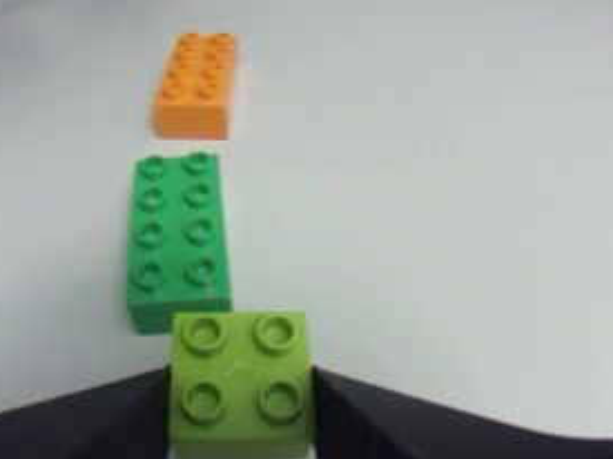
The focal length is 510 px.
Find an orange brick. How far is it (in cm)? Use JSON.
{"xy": [197, 81], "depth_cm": 21.9}
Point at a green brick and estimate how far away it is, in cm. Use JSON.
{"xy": [241, 388], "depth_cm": 11.4}
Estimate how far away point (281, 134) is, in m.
0.224
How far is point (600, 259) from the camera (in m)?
0.177
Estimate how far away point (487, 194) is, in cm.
20.0
